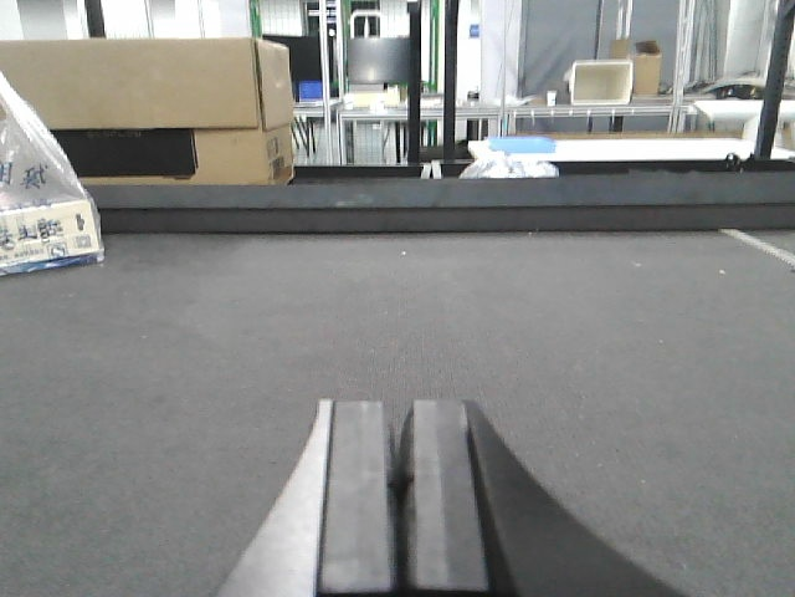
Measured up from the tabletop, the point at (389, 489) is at 179 millimetres.
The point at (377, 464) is 180 millimetres above the tabletop.
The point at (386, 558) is 178 millimetres above the tabletop.
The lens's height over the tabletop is 238 millimetres.
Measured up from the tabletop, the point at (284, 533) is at 178 millimetres.
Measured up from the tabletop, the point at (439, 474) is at 179 millimetres.
